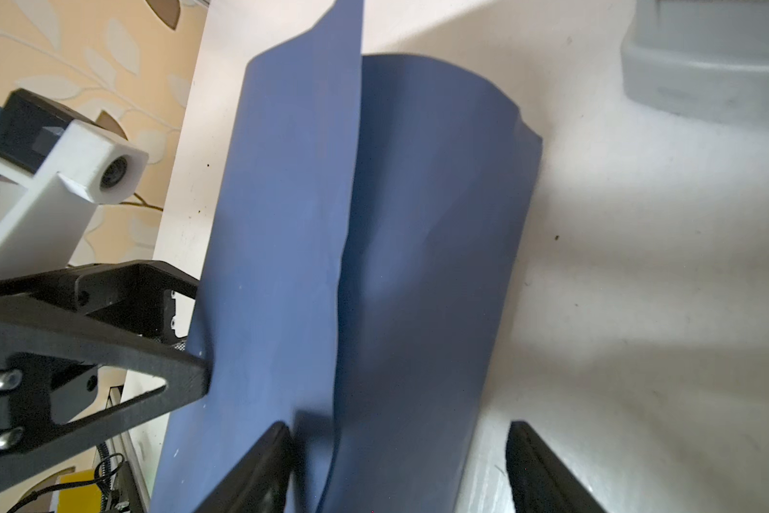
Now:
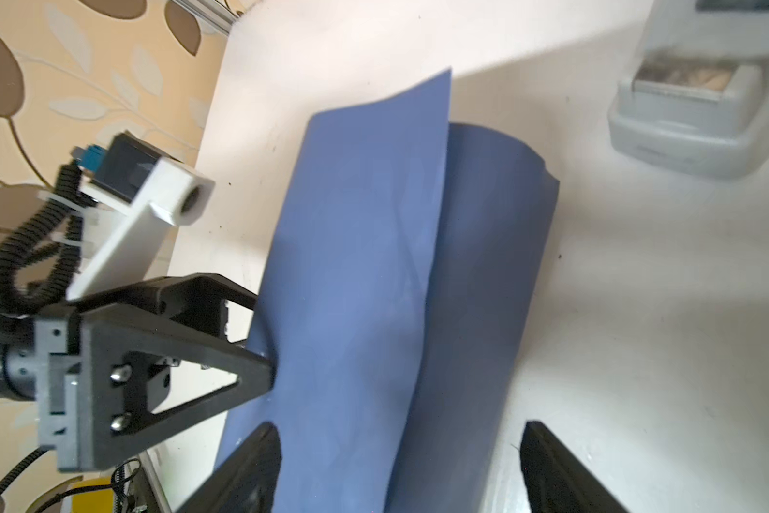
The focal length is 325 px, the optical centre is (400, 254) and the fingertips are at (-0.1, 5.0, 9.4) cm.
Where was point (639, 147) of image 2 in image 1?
[661, 90]
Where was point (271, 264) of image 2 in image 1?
[212, 247]
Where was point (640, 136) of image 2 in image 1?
[664, 72]
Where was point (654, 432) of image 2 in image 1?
[671, 463]
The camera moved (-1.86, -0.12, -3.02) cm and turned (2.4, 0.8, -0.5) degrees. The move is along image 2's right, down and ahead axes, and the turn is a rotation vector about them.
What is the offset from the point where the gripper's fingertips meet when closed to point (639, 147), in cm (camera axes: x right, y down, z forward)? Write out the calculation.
In image 1: (661, 90)
Lens distortion: small
With the camera's turn undone = (661, 90) rotated by (-2.4, -0.8, 0.5) degrees = (650, 111)
Disparity in y = 111 - 147 = -36 px
Pixels from centre = 111 - 254 = -143 px
Depth = (focal length * move down - pixels from centre * move ahead) / disparity = (325 * (-0.12) - (-143) * (-3.02)) / (-36) = (-39 - 431.86) / (-36) = -470.86 / (-36) = 13.1 cm
Right of the camera: about 9.6 cm
Down from the camera: about -4.1 cm
Offset = (right, down, depth) - fingertips = (9.6, -4.1, 13.1) - (-0.1, 5.0, 9.4) = (9.7, -9.1, 3.7) cm
If I closed now, would that point be between the fingertips? no
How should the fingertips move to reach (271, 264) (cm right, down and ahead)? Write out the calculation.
In image 1: (212, 247)
Lens distortion: small
With the camera's turn undone = (212, 247) rotated by (-2.4, -0.8, 0.5) degrees = (206, 259)
Disparity in x = 206 - 271 = -65 px
Pixels from centre = 206 - 400 = -194 px
Depth = (focal length * move right - pixels from centre * move ahead) / disparity = (325 * (-1.86) - (-194) * (-3.02)) / (-65) = (-604.5 - 585.88) / (-65) = -1190.38 / (-65) = 18.3 cm
Right of the camera = (x - centre x) * depth / focal length = (271 - 400) * 18.3 / 325 = -7.3 cm
Down from the camera = (y - centre y) * depth / focal length = (264 - 254) * 18.3 / 325 = 0.6 cm
Offset = (right, down, depth) - fingertips = (-7.3, 0.6, 18.3) - (-0.1, 5.0, 9.4) = (-7.2, -4.4, 8.9) cm
If I closed now, would that point be between the fingertips? no
